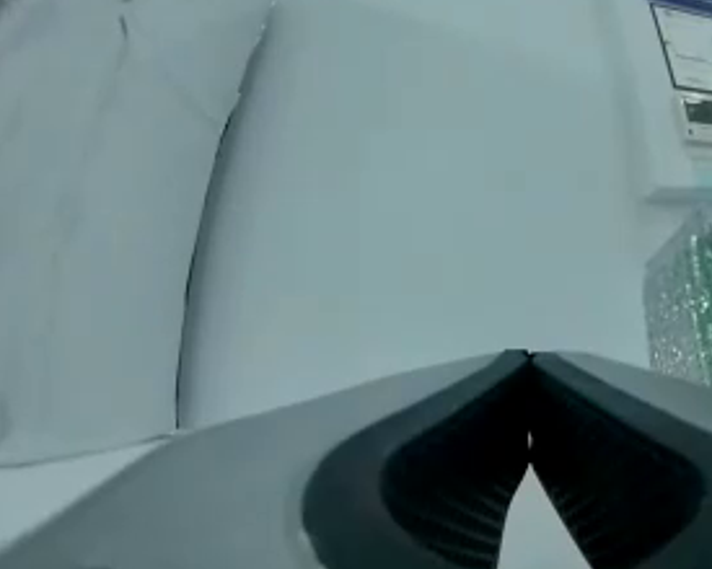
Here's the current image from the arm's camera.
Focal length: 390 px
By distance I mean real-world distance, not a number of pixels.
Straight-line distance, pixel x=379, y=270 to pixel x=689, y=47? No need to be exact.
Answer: roughly 63 centimetres
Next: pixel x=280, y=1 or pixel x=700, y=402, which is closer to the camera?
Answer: pixel x=700, y=402
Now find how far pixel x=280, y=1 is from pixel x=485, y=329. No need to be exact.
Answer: That's roughly 61 centimetres.
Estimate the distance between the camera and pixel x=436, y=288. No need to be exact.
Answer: Maybe 47 centimetres.
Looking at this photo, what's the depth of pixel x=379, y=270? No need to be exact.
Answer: Estimated at 48 centimetres.
